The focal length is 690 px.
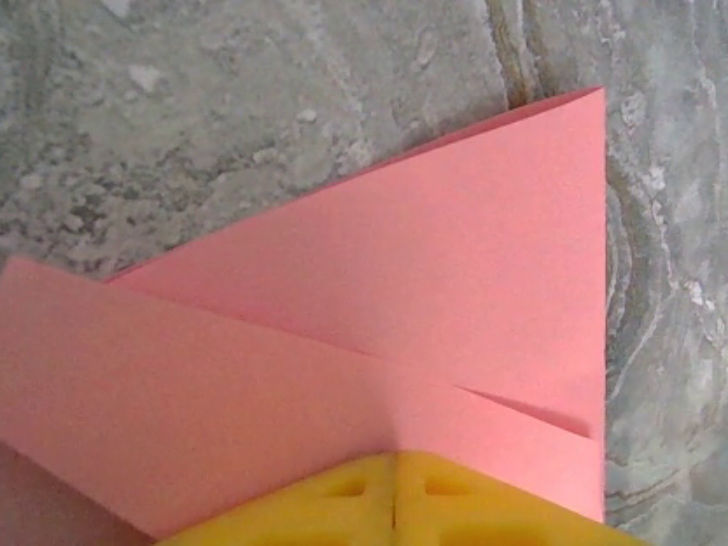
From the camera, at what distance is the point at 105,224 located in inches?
2.45

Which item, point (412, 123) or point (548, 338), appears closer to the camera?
point (412, 123)

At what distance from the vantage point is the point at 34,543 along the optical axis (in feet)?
0.213

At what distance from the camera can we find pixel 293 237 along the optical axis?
73mm

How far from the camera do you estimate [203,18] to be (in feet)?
0.203

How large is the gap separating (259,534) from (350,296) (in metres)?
0.027

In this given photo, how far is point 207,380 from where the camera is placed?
7.1 centimetres

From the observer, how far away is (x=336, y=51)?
0.072m

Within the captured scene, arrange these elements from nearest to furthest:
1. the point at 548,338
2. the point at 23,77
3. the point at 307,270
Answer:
the point at 23,77 → the point at 307,270 → the point at 548,338

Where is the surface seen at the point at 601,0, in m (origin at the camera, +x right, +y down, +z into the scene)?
(0.034, -0.039, 0.095)

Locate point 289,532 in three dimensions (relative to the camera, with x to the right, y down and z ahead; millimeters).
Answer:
(-8, 27, 72)

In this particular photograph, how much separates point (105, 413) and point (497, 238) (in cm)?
5.2

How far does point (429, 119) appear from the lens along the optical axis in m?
0.082

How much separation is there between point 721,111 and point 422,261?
77 mm

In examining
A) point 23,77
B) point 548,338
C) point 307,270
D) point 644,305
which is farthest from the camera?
point 644,305

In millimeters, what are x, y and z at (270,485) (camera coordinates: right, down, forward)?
(-11, 24, 79)

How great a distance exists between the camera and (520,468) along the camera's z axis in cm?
10.7

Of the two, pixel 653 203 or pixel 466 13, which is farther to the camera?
pixel 653 203

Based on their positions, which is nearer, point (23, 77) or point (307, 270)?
point (23, 77)

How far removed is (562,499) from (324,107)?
8.0 centimetres

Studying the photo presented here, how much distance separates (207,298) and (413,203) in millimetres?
27

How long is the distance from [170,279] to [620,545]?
0.050 metres

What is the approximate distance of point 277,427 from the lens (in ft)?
0.255
